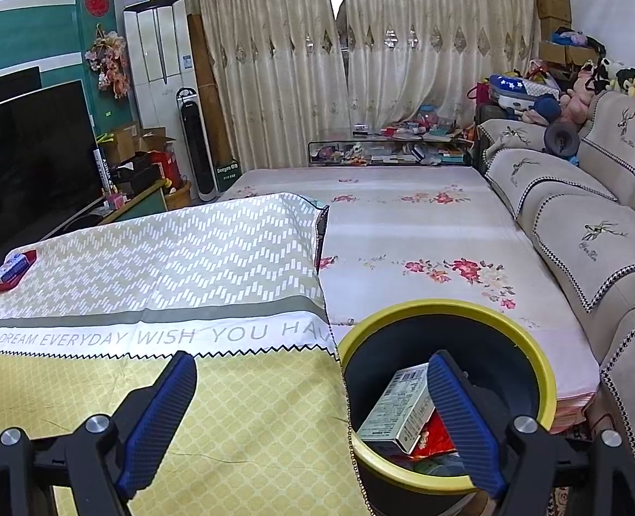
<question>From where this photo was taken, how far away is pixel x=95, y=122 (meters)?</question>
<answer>1.894 meters.</answer>
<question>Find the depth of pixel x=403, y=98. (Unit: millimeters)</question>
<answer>2487 millimeters.</answer>
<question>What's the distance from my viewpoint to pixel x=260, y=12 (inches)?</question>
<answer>87.6 inches.</answer>
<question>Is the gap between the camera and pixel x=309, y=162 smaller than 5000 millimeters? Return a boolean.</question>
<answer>True</answer>
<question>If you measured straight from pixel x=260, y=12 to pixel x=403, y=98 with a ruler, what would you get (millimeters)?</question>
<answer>1400 millimeters.</answer>
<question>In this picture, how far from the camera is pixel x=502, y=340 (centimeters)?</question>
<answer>33.0 centimeters.</answer>
